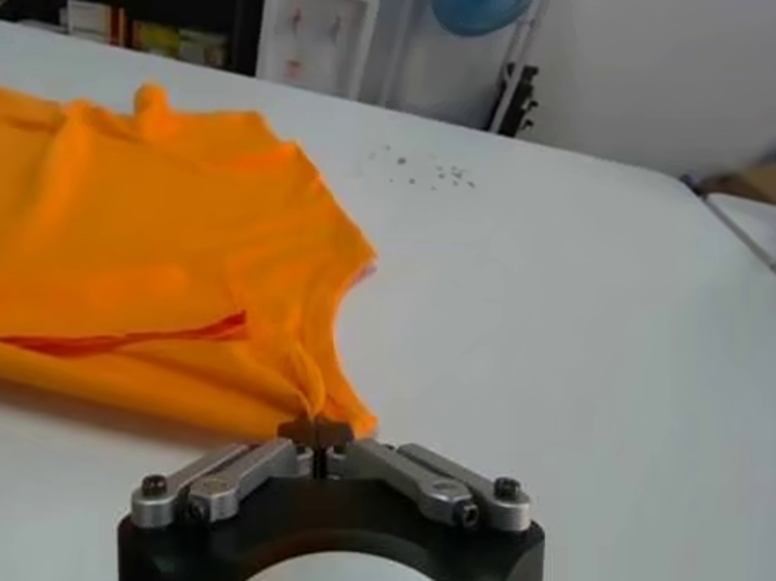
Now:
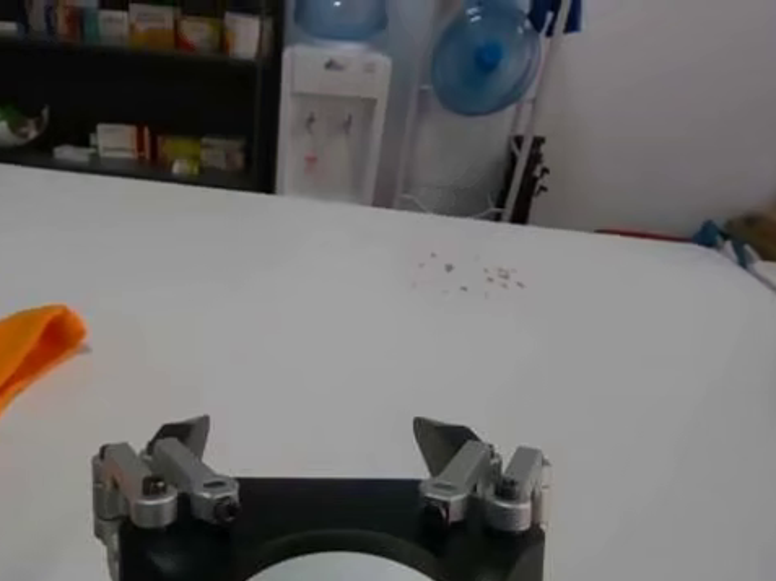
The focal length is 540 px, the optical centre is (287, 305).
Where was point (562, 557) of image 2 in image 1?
[450, 423]
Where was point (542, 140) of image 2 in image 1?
[535, 71]
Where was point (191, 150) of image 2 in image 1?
[168, 41]
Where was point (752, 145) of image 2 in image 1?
[742, 101]
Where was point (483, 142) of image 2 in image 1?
[475, 67]
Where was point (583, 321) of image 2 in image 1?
[527, 224]
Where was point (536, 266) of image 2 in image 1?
[492, 170]
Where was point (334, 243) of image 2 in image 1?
[286, 123]
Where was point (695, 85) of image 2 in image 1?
[699, 28]
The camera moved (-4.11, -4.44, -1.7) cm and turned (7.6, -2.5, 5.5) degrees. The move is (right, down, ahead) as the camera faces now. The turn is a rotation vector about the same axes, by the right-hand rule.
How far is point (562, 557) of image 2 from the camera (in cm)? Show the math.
Same point in image 1: (450, 423)
Lens distortion: small
Corrected for the turn = (450, 423) rotated by (-7.6, 2.5, -5.5) degrees = (497, 485)
Shift in y = 485 - 557 = -72 px
Pixels from centre = 485 - 305 = 180 px
Depth = (focal length × move down - pixels from centre × move ahead) / shift = (540 × (-4.44) - 180 × (-1.7)) / (-72) = (-2397.6 - (-306)) / (-72) = -2091.6 / (-72) = 29.0 cm
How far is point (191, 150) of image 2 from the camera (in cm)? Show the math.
Same point in image 1: (168, 41)
Lens distortion: small
Corrected for the turn = (168, 41) rotated by (-7.6, 2.5, -5.5) degrees = (178, 137)
Shift in x = 178 - 191 = -13 px
Pixels from centre = 178 - 287 = -109 px
Depth = (focal length × move right - pixels from centre × move ahead) / shift = (540 × (-4.11) - (-109) × (-1.7)) / (-13) = (-2219.4 - 185.3) / (-13) = -2404.7 / (-13) = 185.0 cm
